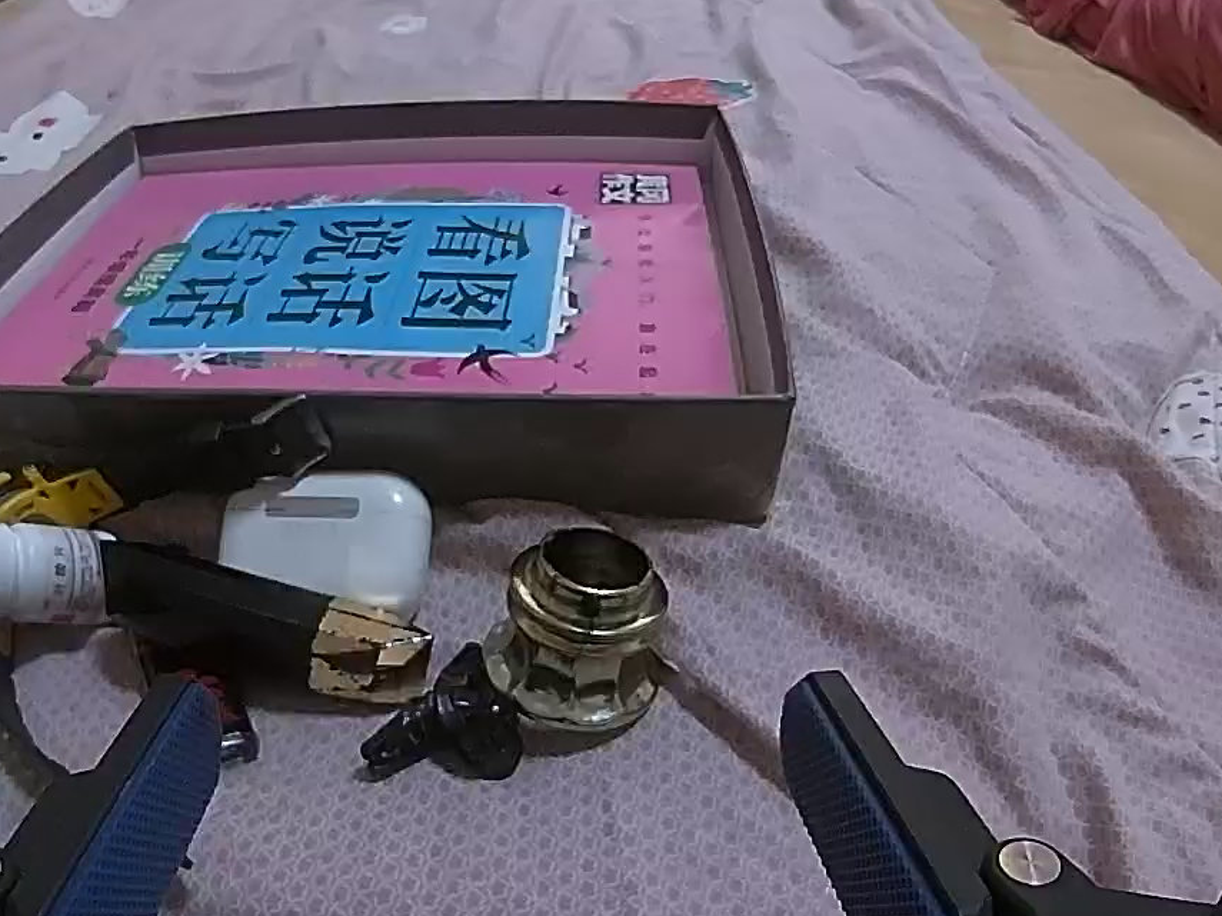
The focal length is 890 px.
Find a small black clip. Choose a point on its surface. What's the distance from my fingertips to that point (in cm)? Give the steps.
Where the fingertips would meet: at (515, 694), depth ≈ 12.9 cm
Small black clip: at (446, 733), depth ≈ 19.2 cm
Forward = object depth - fingertip depth = 19.2 - 12.9 = 6.3 cm
Right of the fingertips ≈ -1.5 cm
Down from the fingertips ≈ 2.7 cm
Distance = sqrt(forward^2 + right^2 + down^2) = sqrt(6.3^2 + (-1.5)^2 + 2.7^2) = 7.0 cm
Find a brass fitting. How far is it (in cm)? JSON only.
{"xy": [578, 626], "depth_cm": 18.6}
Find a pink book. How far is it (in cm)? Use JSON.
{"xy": [382, 302], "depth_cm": 31.3}
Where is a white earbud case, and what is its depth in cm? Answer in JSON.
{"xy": [328, 548], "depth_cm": 22.3}
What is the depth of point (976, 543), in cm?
20.9
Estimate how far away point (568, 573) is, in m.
0.19
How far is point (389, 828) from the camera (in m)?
0.18
